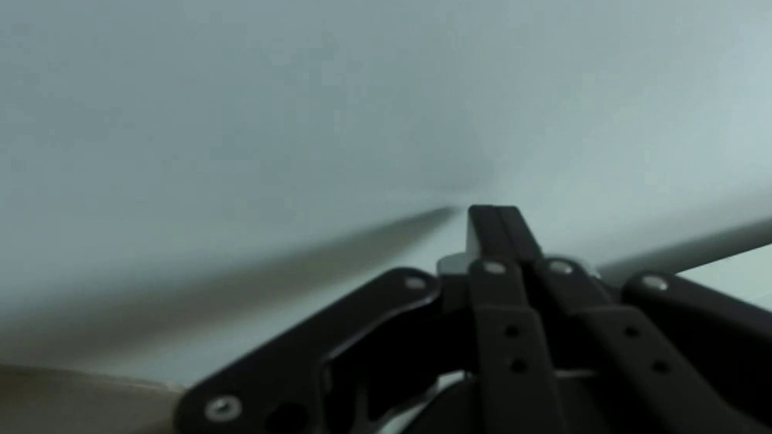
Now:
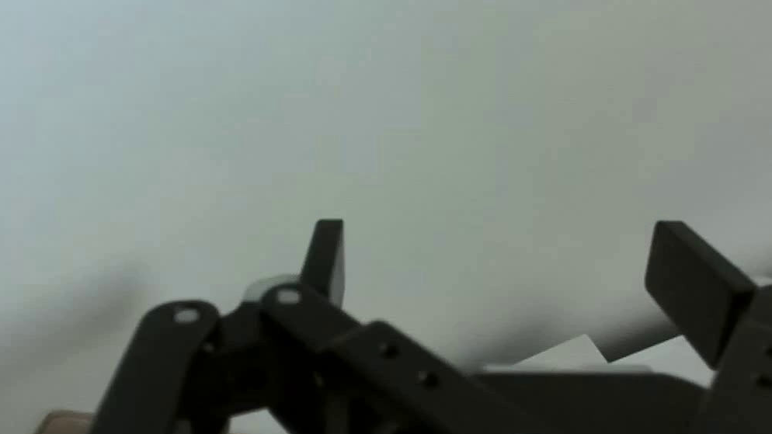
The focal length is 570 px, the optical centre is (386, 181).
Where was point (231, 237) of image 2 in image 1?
[191, 152]
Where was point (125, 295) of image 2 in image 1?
[3, 219]
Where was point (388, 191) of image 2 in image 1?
[432, 115]
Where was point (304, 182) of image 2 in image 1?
[321, 87]
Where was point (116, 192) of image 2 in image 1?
out of view
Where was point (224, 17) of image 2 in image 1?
out of view
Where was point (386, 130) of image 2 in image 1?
[463, 27]
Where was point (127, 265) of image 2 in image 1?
[11, 176]
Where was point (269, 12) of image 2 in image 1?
out of view
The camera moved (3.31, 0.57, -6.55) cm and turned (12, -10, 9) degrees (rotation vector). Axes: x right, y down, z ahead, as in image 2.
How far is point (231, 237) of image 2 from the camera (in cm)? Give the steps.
Match in image 1: (191, 152)
Lens distortion: small
With the camera's turn undone = (191, 152) rotated by (-12, 10, -9) degrees = (302, 293)
Shift in x = 302 - 231 = 71 px
Pixels from centre = 302 - 386 = -84 px
Depth = (focal length * move right - pixels from centre * move ahead) / shift = (570 * 3.31 - (-84) * (-6.55)) / 71 = (1886.7 - 550.2) / 71 = 1336.5 / 71 = 18.8 cm
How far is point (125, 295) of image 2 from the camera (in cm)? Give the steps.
Match in image 1: (3, 219)
Lens distortion: small
With the camera's turn undone = (3, 219) rotated by (-12, 10, -9) degrees = (139, 383)
Shift in y = 383 - 295 = 88 px
Pixels from centre = 383 - 181 = 202 px
Depth = (focal length * move down - pixels from centre * move ahead) / shift = (570 * 0.57 - 202 * (-6.55)) / 88 = (324.9 - (-1323.1)) / 88 = 1648 / 88 = 18.7 cm
